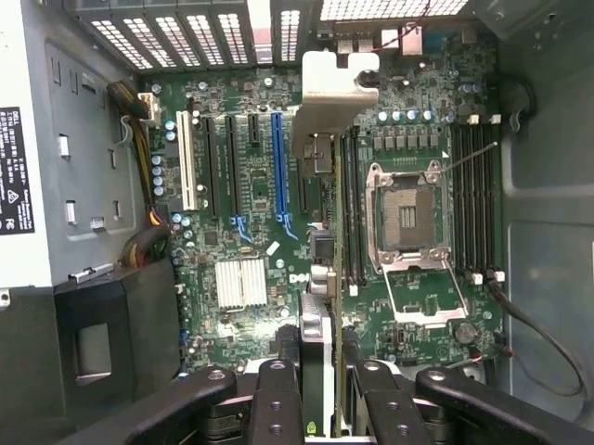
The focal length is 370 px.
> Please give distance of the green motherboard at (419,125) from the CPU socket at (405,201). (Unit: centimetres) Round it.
I'd say 7 centimetres.
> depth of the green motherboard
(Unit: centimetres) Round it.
Somewhere near 34 centimetres.
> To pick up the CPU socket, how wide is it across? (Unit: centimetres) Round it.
8 centimetres, roughly.
